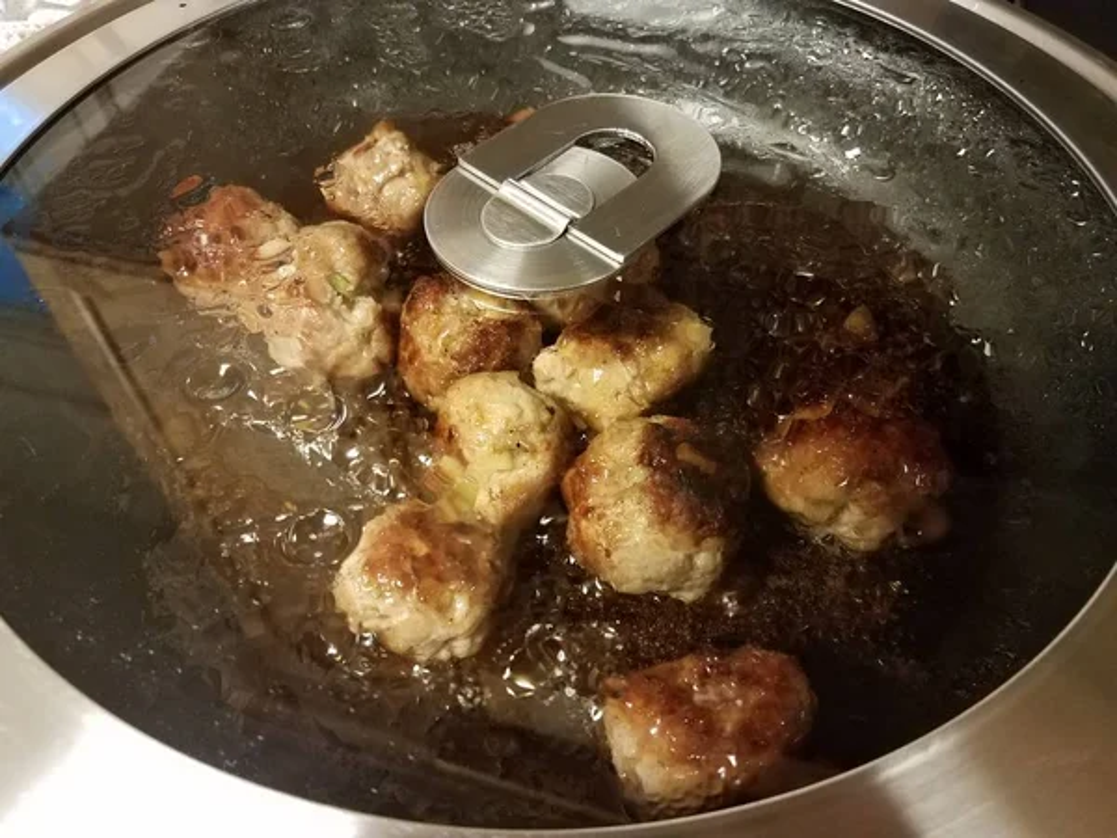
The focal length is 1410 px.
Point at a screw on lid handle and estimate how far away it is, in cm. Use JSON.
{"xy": [568, 196], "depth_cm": 34.1}
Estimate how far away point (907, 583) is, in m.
0.321
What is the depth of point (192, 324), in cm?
35.9
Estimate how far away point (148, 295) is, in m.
0.364
